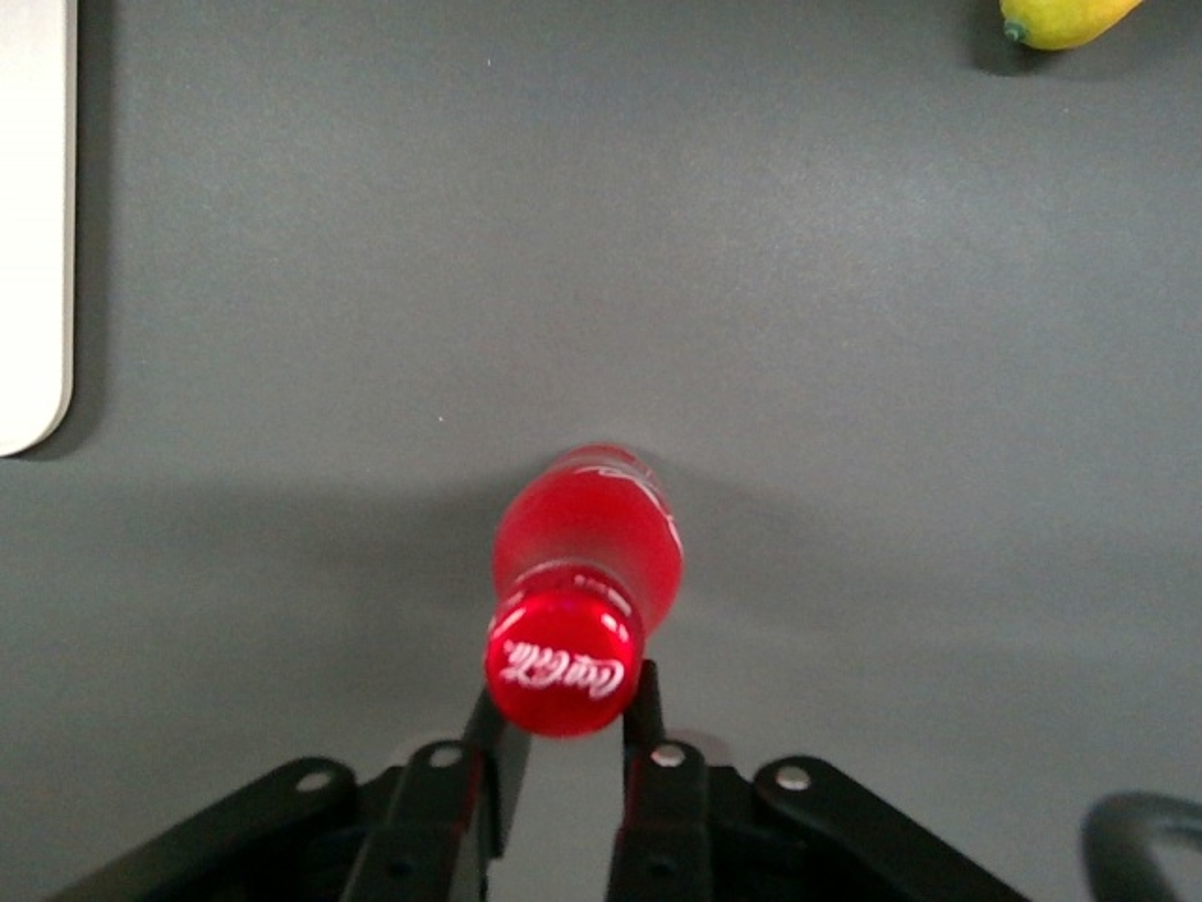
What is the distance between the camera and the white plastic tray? 29.2 cm
